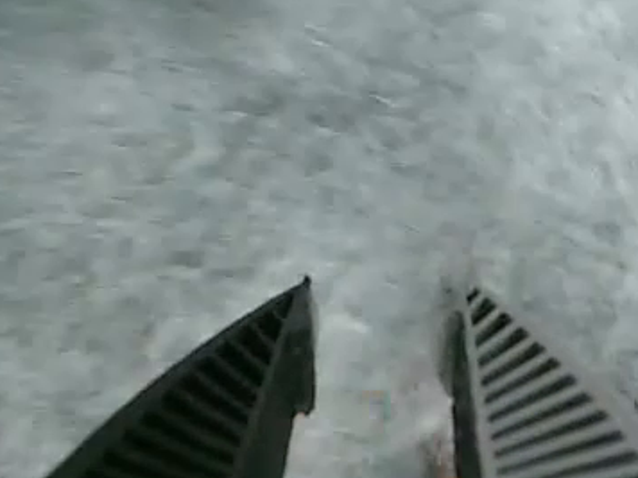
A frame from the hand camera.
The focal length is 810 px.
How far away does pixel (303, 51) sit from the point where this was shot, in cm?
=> 21 cm
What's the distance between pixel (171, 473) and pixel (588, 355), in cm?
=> 16 cm
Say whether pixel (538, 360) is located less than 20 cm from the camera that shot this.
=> Yes
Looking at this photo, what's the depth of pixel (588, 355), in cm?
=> 22 cm
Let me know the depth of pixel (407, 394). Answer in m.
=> 0.22 m
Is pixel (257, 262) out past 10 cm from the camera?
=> Yes
